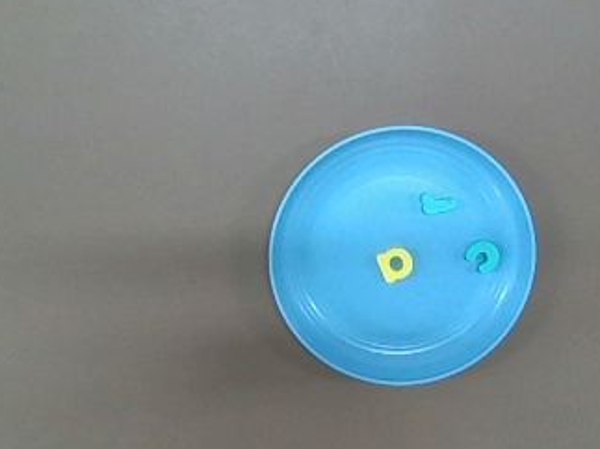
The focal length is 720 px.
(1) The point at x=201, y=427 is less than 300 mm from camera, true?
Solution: No
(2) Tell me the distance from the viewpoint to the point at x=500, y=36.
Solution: About 523 mm
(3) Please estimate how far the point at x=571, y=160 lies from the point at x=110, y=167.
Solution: About 349 mm
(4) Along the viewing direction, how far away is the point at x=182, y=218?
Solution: About 554 mm
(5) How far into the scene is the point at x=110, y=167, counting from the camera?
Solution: About 548 mm
